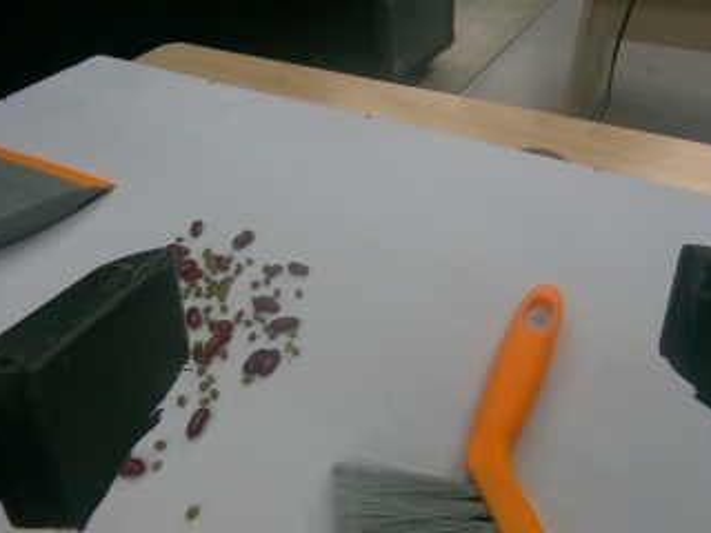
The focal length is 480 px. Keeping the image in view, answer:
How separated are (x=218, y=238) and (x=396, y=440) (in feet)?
0.636

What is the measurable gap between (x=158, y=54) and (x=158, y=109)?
8.17 inches

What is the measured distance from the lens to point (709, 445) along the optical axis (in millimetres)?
204

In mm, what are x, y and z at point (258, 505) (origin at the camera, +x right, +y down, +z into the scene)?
(-42, 105, 215)

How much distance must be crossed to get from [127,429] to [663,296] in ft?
0.927

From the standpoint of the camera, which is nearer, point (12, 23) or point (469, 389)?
point (469, 389)

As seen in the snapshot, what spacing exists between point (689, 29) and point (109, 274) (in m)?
1.557

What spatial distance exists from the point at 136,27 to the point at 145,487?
1327mm

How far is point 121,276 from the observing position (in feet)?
0.248

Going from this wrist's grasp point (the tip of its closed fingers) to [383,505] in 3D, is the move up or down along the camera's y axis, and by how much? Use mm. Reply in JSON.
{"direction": "down", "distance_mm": 96}

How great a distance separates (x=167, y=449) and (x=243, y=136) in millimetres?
287

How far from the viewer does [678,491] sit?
0.635 feet

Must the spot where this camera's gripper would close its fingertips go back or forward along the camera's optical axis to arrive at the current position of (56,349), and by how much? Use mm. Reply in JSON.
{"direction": "back", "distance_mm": 52}

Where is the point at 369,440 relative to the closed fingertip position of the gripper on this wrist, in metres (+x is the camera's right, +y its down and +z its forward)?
(-0.009, 0.076, 0.117)

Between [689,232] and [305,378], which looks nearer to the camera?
[305,378]

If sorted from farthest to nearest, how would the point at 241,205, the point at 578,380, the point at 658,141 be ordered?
1. the point at 658,141
2. the point at 241,205
3. the point at 578,380

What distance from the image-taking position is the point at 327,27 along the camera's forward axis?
152.6cm

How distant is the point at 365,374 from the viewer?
0.253m

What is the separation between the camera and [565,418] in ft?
0.729

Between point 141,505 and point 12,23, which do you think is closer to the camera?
point 141,505

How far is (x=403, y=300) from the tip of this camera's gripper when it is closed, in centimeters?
17.4

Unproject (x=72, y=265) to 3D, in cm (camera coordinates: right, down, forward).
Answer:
(-19.4, -0.1, 34.4)

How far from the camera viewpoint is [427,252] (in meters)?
0.311

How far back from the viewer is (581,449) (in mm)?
211

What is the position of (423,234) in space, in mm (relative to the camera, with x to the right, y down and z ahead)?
(46, -22, 323)

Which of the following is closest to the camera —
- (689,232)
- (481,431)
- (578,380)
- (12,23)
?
(481,431)

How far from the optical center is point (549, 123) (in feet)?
1.435
